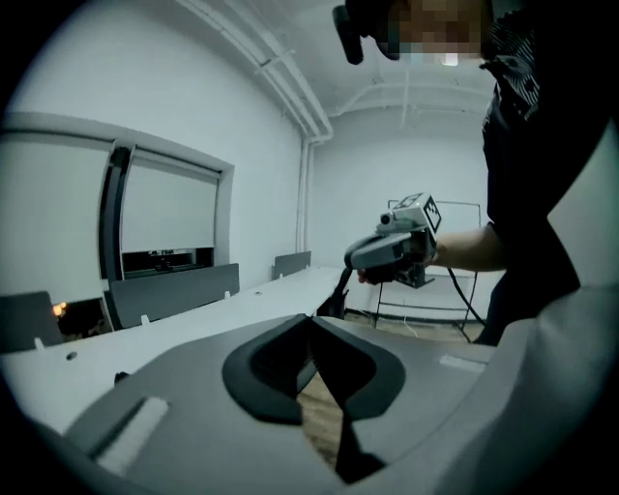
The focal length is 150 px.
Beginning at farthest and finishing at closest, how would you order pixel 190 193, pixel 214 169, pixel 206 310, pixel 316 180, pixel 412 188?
pixel 316 180 → pixel 412 188 → pixel 214 169 → pixel 190 193 → pixel 206 310

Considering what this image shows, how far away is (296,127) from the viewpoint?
1.81 metres

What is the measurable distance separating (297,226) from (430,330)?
2.37m

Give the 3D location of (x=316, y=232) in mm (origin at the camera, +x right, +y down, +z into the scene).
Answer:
(106, -187, 2235)

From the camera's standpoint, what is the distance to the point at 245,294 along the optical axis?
107.2cm

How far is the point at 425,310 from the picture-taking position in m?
1.68

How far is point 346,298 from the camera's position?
2.15 meters

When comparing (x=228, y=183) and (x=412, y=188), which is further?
(x=412, y=188)

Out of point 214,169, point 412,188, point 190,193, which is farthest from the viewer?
point 412,188

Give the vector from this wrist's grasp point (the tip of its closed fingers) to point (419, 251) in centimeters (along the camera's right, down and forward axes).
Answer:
(16.6, -4.2, 9.1)

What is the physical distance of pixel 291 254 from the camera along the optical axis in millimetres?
1674

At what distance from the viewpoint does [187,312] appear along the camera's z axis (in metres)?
0.68

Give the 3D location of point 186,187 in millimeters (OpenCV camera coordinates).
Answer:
(-920, -429, 855)

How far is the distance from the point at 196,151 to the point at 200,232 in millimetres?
607

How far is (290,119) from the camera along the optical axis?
1.66 metres

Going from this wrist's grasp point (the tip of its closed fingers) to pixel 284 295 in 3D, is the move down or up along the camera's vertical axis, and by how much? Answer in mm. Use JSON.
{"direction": "down", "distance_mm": 347}

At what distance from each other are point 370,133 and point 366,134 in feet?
0.26

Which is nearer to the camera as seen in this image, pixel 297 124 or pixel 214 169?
pixel 214 169

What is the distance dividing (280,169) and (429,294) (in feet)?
8.43

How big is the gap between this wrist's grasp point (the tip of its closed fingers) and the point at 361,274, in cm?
14.4

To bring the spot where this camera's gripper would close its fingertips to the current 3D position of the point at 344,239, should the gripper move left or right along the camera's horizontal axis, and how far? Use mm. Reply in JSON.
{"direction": "right", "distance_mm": 500}

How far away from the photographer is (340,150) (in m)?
2.07

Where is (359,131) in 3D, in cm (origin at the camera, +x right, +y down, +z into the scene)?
(79.8, -184.0, 194.7)

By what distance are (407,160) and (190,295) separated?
280.1 centimetres

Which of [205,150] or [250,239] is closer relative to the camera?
[205,150]

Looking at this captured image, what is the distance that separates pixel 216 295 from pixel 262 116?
174.4 centimetres

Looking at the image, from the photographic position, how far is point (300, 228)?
2.04 metres
